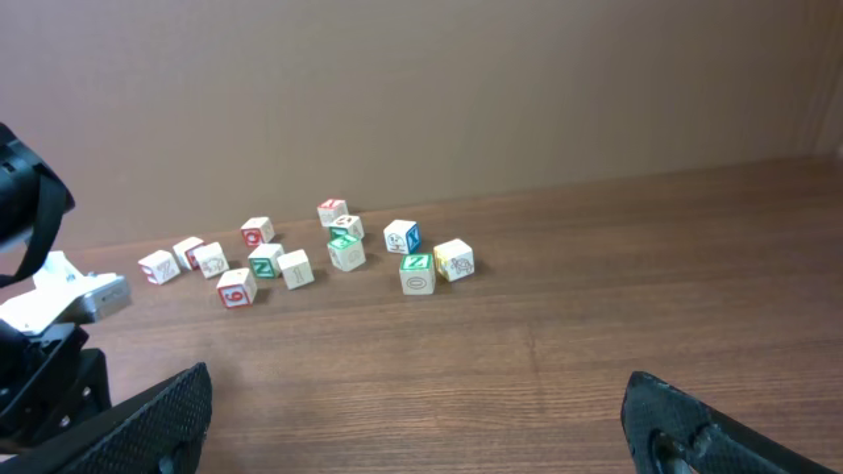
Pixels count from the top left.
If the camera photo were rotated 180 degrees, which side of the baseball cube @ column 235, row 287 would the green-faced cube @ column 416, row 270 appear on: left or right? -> Left.
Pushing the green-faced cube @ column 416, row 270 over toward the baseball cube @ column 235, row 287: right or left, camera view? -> Left.
